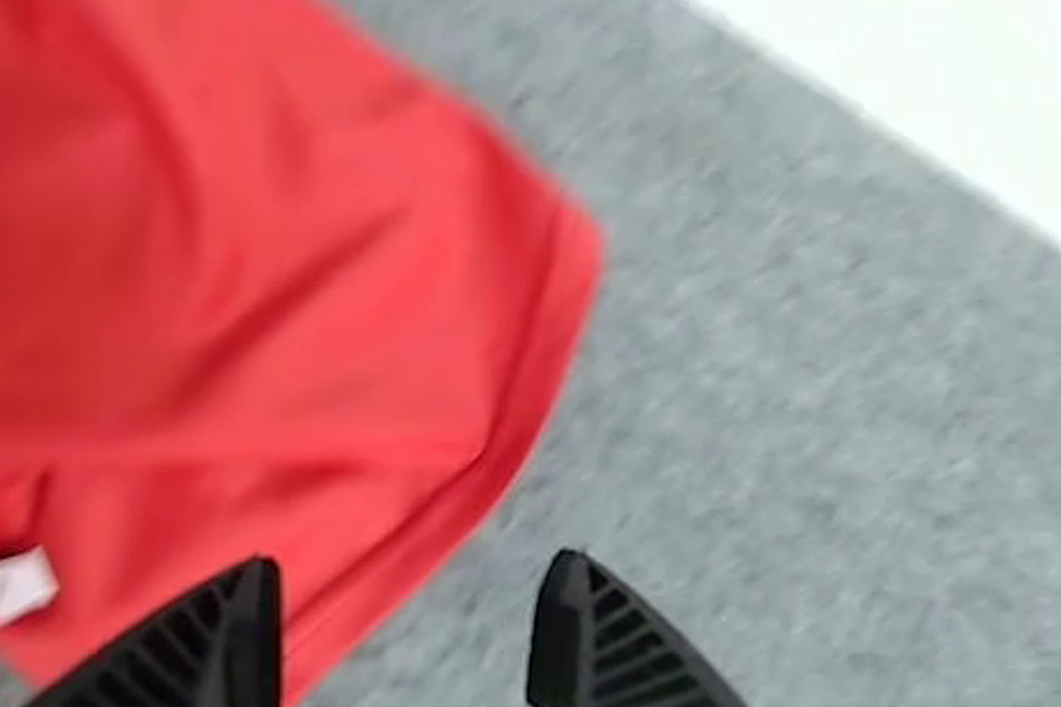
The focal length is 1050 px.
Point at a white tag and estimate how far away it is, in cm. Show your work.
Location: (12, 585)
Edge pixels: (7, 558), (27, 612)
Size in pixels = sqrt((27 - 7)**2 + (612 - 558)**2) = 58 px
Real size ~ 1.5 cm
Depth = focal length * real size / size in pixels = 1050 * 1.5 / 58 = 27.2 cm
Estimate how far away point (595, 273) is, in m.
0.353
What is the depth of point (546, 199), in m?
0.353
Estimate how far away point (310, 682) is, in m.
0.287
